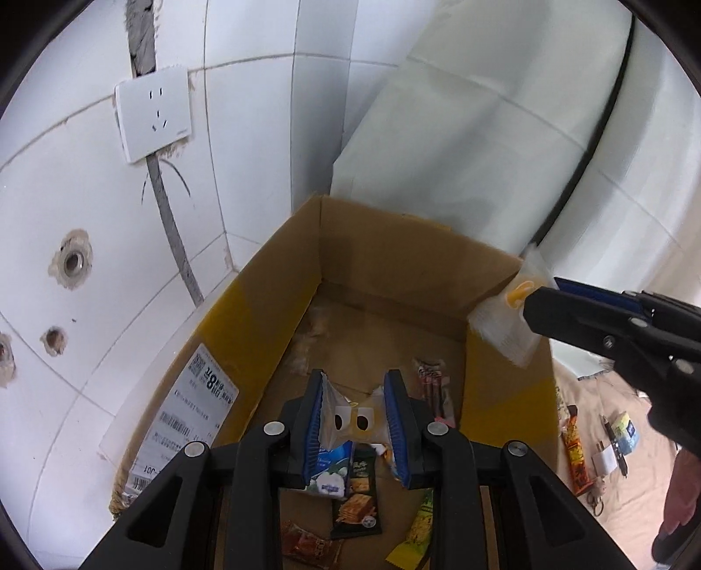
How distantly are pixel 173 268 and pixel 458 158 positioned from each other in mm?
339

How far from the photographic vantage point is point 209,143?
9.84 inches

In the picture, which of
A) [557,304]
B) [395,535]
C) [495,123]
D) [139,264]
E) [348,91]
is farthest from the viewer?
[348,91]

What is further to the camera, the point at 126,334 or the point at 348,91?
the point at 348,91

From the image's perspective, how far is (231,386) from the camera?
7.60 inches

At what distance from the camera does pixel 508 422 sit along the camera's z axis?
0.18 metres

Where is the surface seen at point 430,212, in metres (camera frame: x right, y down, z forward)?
(0.074, -0.092, 0.246)

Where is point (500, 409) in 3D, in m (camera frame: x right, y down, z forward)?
(0.127, 0.090, 0.198)

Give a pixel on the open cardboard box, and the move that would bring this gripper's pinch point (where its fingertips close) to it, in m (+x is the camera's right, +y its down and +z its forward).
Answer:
(394,280), offset (0.047, -0.065, 0.184)

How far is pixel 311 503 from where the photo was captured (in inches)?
8.22

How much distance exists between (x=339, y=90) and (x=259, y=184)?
5.91 inches

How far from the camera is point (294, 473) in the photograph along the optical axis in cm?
6.5

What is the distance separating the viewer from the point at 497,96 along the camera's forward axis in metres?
0.13

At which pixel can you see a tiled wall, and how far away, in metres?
(246, 131), 0.226 metres

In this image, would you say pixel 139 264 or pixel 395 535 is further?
pixel 139 264

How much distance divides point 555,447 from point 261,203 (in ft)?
1.20

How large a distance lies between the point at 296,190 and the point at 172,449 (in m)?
0.27

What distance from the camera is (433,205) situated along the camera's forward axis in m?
0.24

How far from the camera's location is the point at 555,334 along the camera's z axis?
81 millimetres
